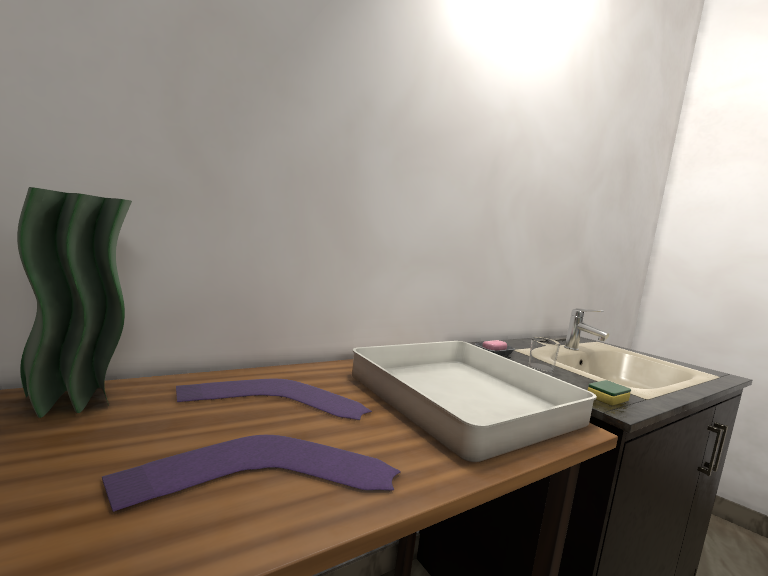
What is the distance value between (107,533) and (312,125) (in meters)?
0.853

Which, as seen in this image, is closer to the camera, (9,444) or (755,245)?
(9,444)

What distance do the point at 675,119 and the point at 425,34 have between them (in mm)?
1640

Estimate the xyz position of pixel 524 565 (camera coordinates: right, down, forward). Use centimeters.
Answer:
(38.3, 75.7, 105.2)

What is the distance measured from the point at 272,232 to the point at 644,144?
184.1 cm

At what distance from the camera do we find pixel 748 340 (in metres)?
1.825

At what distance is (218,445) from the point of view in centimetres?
59.7

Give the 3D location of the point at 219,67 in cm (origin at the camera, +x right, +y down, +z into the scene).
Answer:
(-34.6, -46.3, 81.0)

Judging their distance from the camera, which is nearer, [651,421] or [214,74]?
[214,74]

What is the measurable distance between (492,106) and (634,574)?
4.700 feet

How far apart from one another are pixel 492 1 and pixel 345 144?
0.689m

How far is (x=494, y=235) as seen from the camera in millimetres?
1368

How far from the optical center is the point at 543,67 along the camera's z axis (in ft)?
4.450

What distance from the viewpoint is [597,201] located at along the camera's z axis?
169.7 centimetres

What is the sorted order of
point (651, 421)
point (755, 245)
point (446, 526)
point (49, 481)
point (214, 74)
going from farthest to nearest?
point (755, 245), point (446, 526), point (651, 421), point (214, 74), point (49, 481)

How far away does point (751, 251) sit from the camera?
1.813 meters

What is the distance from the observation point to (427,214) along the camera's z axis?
3.889 ft

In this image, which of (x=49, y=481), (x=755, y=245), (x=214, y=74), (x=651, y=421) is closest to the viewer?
(x=49, y=481)

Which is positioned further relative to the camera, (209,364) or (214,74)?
(209,364)

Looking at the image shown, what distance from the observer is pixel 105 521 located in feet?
1.428

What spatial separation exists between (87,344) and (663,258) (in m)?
2.428

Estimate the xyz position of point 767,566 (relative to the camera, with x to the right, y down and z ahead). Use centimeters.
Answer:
(159.6, 115.9, 160.5)

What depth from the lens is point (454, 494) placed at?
0.558 meters
